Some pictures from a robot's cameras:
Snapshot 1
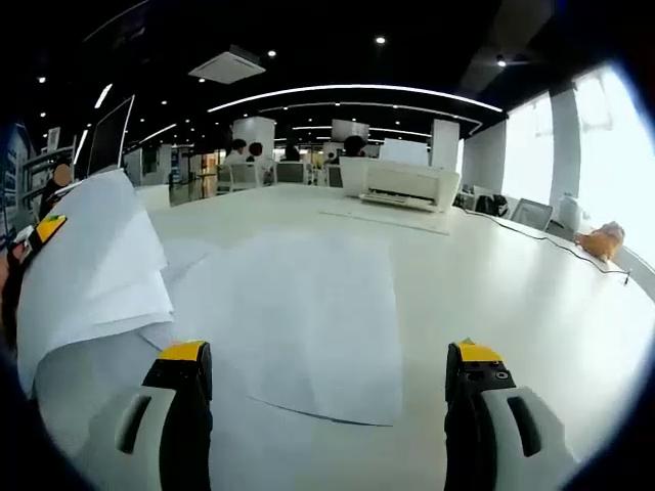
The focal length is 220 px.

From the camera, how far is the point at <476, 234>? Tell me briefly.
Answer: It's roughly 0.431 m from the lens.
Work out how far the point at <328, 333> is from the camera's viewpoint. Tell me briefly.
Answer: Roughly 0.140 m from the viewpoint.
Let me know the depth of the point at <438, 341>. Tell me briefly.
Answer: The camera is 0.132 m from the point at <438, 341>.
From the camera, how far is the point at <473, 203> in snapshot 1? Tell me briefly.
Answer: 2.143 m.
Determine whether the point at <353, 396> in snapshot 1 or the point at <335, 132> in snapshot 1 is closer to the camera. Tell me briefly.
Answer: It looks like the point at <353, 396> in snapshot 1 is nearer.
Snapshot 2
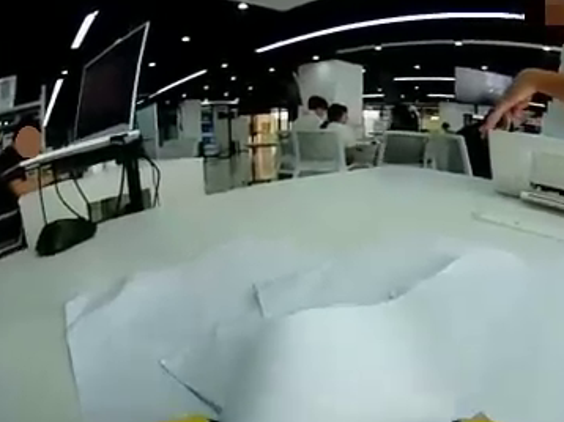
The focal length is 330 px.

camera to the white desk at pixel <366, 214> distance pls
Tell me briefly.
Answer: Looks like 0.428 m.
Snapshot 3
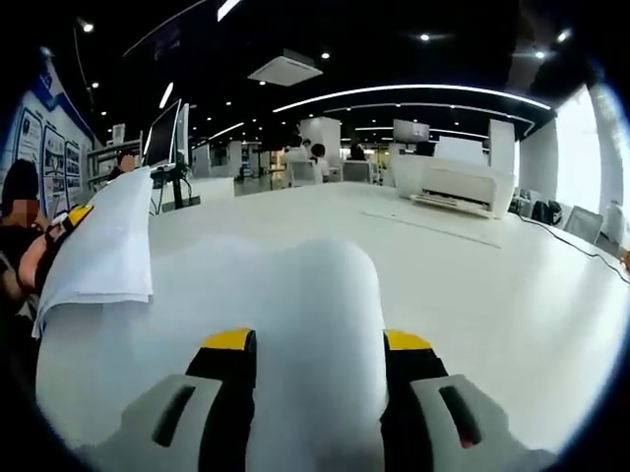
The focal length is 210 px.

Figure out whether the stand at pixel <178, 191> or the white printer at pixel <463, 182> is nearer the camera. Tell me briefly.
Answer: The nearer one is the white printer.
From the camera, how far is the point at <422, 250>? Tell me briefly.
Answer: Looks like 0.245 m.
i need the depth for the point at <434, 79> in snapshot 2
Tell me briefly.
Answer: 4.769 m, roughly.
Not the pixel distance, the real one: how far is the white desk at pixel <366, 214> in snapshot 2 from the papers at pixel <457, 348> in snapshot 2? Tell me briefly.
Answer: It comes to 0.293 m.
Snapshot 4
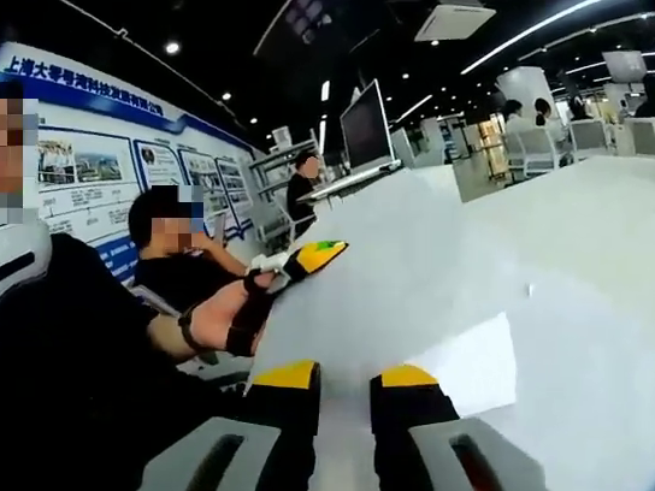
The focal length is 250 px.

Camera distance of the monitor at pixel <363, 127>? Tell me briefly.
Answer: The depth is 0.721 m.
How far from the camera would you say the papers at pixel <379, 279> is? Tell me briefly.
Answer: Depth: 0.174 m.
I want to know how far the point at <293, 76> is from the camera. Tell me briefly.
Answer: Roughly 0.792 m.
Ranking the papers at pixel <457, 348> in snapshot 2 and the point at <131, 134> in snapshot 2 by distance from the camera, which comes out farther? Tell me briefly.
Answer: The point at <131, 134> in snapshot 2 is deeper.
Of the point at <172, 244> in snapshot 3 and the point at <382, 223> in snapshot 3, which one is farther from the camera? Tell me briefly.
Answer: The point at <382, 223> in snapshot 3, I'd say.
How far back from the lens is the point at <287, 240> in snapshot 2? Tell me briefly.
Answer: Depth: 0.336 m.
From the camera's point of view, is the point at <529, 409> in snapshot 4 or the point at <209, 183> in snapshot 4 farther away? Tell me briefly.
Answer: The point at <209, 183> in snapshot 4, by depth.
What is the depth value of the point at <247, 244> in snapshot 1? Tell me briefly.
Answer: 0.280 m or so.
